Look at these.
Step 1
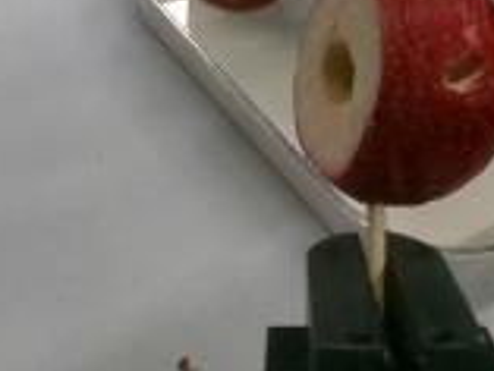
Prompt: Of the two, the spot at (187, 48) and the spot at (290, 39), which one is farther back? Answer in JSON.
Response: {"estimate": "spot at (290, 39)"}

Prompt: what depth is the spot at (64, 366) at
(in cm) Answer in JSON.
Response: {"estimate_cm": 13.1}

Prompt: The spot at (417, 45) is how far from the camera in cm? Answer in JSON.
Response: {"estimate_cm": 6.7}

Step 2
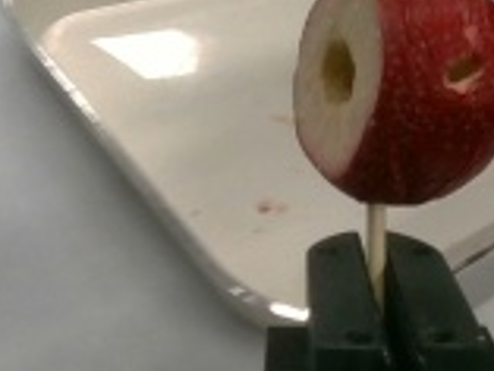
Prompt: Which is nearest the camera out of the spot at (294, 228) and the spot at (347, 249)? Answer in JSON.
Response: {"estimate": "spot at (347, 249)"}

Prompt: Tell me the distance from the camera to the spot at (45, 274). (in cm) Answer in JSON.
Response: {"estimate_cm": 15.4}

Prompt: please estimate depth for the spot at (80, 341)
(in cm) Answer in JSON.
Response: {"estimate_cm": 14.4}

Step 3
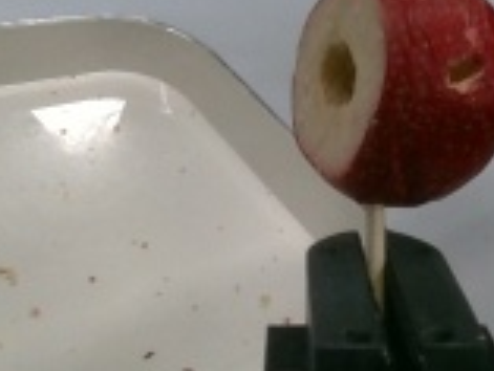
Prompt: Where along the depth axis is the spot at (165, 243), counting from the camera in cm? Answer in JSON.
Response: {"estimate_cm": 18.7}

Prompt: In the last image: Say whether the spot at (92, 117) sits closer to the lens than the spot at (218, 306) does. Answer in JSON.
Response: {"estimate": false}

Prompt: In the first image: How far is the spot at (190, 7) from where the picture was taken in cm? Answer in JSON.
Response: {"estimate_cm": 21.6}

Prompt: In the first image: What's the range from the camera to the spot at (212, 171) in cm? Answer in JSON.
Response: {"estimate_cm": 17.3}

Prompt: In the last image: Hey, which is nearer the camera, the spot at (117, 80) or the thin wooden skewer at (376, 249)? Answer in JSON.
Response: {"estimate": "thin wooden skewer at (376, 249)"}

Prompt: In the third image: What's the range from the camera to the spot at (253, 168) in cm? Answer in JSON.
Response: {"estimate_cm": 22.0}

